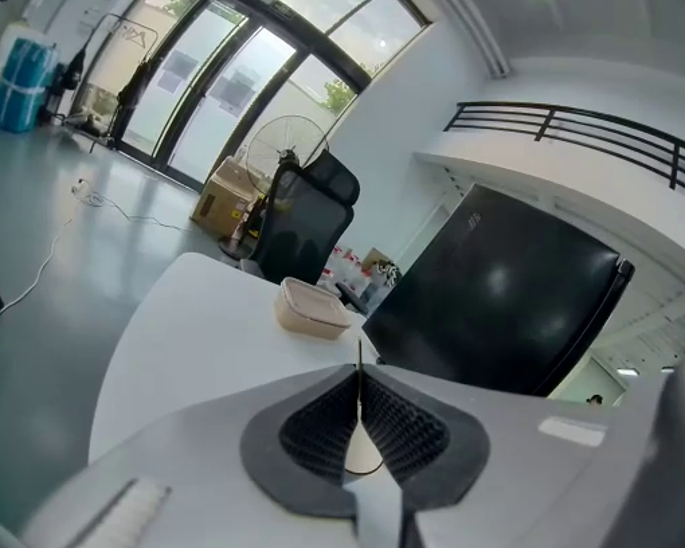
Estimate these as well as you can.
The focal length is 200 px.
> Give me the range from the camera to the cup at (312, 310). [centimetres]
Approximately 39.3 centimetres
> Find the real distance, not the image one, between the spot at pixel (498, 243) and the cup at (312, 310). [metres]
Approximately 0.388 metres
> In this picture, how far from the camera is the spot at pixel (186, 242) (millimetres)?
Approximately 1517 millimetres
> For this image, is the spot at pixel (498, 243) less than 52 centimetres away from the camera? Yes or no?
Yes
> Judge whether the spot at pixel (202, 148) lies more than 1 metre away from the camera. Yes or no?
Yes
